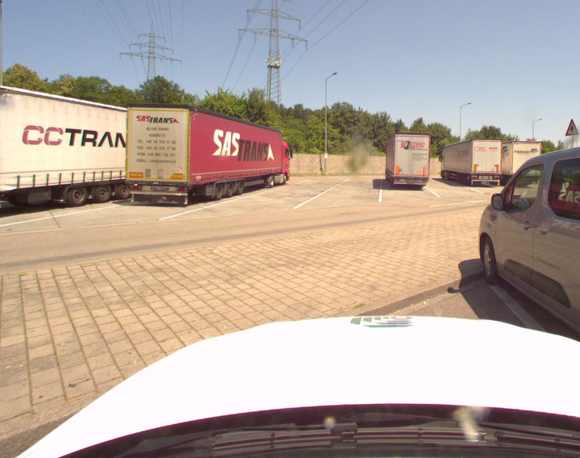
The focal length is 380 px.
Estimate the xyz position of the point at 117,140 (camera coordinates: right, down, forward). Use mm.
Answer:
(-7203, -3892, 18386)

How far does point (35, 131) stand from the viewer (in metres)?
14.6

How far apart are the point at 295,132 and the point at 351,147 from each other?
357 inches

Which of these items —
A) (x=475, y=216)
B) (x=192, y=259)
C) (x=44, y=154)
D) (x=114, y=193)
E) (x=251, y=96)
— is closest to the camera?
(x=192, y=259)

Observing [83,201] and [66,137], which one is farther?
[83,201]

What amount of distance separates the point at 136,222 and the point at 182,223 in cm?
171

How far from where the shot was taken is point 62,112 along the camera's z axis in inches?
612

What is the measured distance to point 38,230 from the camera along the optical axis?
475 inches

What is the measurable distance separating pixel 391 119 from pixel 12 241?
189 feet

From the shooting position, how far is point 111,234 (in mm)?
10680

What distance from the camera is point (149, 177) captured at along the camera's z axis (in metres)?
16.5

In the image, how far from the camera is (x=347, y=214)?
13336 millimetres

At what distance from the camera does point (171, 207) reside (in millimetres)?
16972

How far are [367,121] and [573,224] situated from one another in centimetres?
5772

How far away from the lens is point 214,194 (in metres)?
18.6

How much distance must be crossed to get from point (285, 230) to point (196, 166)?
7971 mm

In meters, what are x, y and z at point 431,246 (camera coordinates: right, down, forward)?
(2.62, 0.36, 6.81)

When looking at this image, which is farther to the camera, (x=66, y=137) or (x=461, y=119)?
(x=461, y=119)

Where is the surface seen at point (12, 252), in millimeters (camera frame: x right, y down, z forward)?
(-4992, 340, 8671)

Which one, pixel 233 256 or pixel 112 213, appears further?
pixel 112 213

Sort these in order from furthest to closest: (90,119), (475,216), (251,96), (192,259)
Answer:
(251,96) > (90,119) > (475,216) > (192,259)

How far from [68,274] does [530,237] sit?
19.3 ft

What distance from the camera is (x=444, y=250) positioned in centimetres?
647
